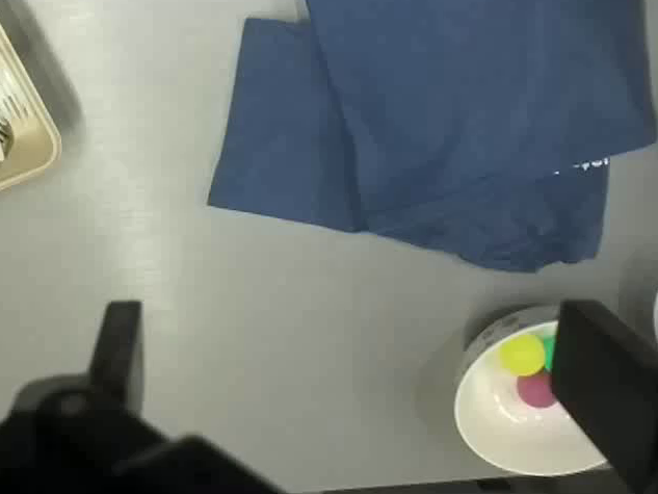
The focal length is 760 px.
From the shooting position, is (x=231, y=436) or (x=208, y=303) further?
(x=231, y=436)

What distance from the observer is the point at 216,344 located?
762 millimetres

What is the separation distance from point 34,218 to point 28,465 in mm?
618

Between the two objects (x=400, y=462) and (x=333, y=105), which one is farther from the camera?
(x=400, y=462)

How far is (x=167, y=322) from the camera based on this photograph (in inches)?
29.36

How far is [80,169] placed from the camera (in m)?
0.657

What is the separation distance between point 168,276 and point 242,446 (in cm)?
22.8

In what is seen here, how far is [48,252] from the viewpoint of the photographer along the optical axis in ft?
2.284

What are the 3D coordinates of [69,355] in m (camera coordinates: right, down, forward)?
(-0.267, 0.112, 0.756)

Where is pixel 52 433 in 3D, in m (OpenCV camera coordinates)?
(-0.039, 0.027, 0.105)

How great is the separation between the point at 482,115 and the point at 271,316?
10.68 inches

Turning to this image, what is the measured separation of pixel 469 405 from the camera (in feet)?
2.467

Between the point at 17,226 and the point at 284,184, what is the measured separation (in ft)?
0.833

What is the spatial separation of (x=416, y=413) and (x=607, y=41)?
0.402 m

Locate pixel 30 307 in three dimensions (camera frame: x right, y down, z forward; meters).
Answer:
(-0.296, 0.061, 0.724)

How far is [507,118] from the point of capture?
644mm

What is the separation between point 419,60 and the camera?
62.4 centimetres

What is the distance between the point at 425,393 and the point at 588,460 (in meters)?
0.158

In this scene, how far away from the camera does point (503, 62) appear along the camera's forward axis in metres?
0.630

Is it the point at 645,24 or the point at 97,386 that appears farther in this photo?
the point at 645,24

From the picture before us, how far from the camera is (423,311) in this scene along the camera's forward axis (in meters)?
0.759

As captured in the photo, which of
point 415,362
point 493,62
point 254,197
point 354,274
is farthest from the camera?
point 415,362

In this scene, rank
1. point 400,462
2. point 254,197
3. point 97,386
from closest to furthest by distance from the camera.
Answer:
point 97,386 < point 254,197 < point 400,462
